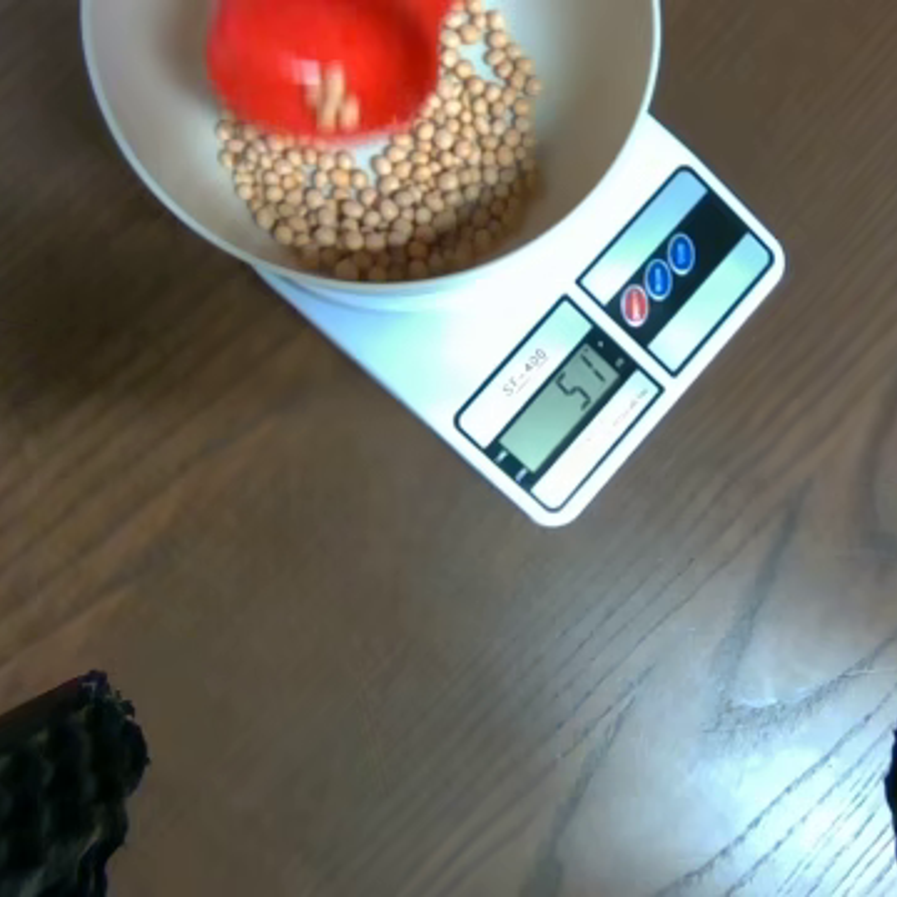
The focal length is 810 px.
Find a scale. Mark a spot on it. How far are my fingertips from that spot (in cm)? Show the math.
Where the fingertips would meet: pixel (512, 736), depth ~ 9.5 cm
Scale: pixel (546, 370), depth ~ 31.4 cm
Ahead = object depth - fingertip depth = 31.4 - 9.5 = 21.9 cm
Right of the fingertips ~ 1.1 cm
Down from the fingertips ~ -6.5 cm
Distance = sqrt(ahead**2 + right**2 + down**2) = sqrt(21.9**2 + 1.1**2 + (-6.5)**2) = 22.9 cm
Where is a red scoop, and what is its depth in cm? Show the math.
Position in the image: (275, 36)
Edge pixels: (210, 69), (437, 69)
Span in the image = 437 - 210 = 227 px
Actual span ~ 6.4 cm
Depth = focal length * actual span / span in the image = 810 * 6.4 / 227 = 22.8 cm
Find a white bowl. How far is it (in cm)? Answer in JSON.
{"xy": [579, 125], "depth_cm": 27.6}
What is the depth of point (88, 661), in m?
0.310
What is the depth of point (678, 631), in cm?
33.2
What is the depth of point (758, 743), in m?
0.331
